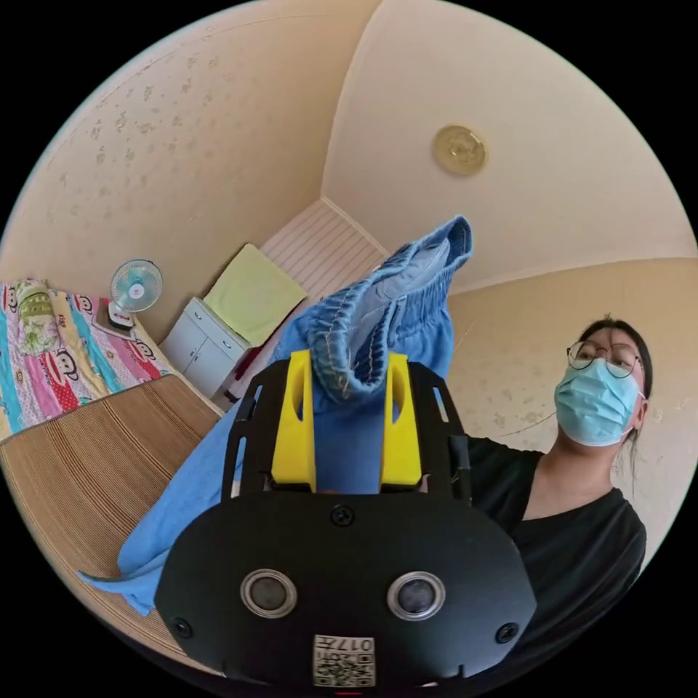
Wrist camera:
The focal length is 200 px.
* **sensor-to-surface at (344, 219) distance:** 3.05 m.
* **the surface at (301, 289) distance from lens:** 2.58 m.
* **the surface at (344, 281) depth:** 3.08 m.
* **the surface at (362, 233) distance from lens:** 3.16 m.
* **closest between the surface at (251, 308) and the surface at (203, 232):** The surface at (203, 232).
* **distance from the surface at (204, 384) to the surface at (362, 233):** 3.33 m.
